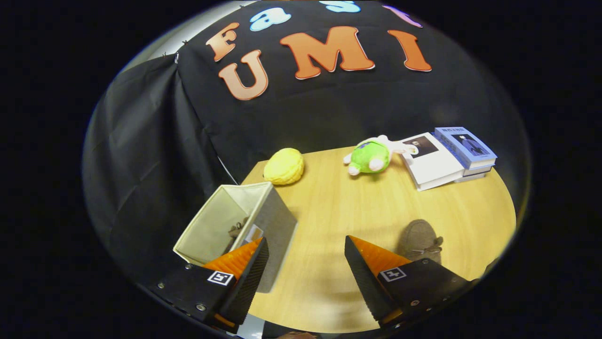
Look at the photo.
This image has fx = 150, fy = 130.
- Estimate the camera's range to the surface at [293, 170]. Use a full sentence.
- Measured from the camera, the surface at [293, 170] is 54.6 cm away.
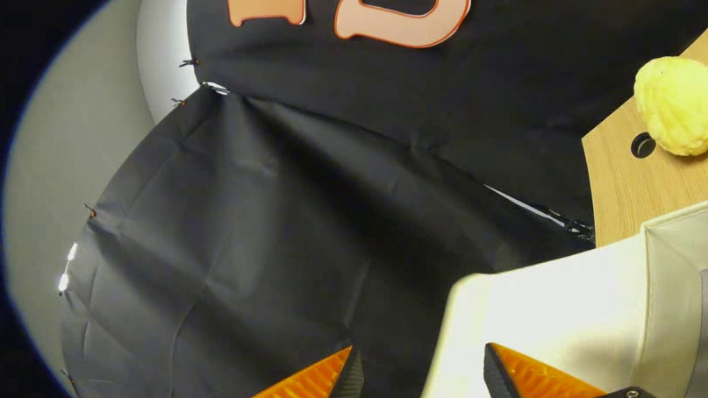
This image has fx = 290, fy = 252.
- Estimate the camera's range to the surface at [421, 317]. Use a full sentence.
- Measured from the camera, the surface at [421, 317] is 55.4 cm away.
